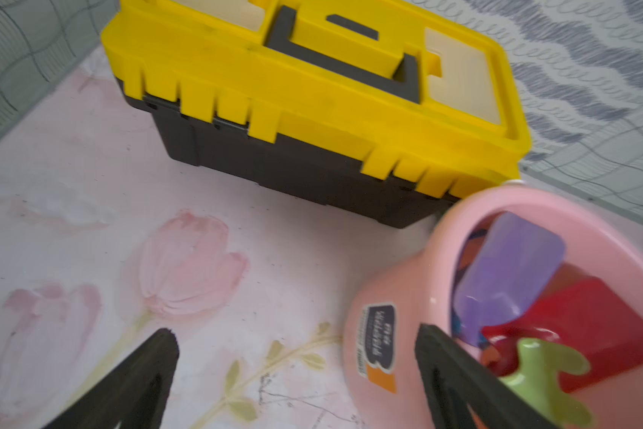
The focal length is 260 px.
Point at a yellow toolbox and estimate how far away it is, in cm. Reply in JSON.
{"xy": [305, 85], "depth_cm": 18.4}
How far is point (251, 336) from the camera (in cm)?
26.3
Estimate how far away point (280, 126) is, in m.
0.205
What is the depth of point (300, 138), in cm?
21.1
